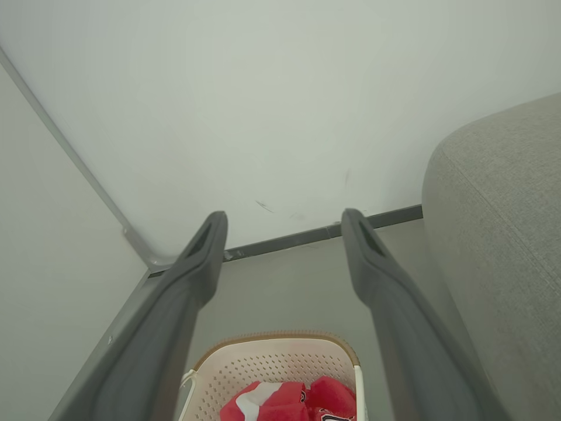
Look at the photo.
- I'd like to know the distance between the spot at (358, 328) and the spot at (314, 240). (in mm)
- 339 millimeters
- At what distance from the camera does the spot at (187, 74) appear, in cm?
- 71.5 centimeters
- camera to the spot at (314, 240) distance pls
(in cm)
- 91.1 centimeters
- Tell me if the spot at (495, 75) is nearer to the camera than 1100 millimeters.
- yes
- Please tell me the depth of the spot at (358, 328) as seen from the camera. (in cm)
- 62.4 centimeters
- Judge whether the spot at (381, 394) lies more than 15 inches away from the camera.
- yes
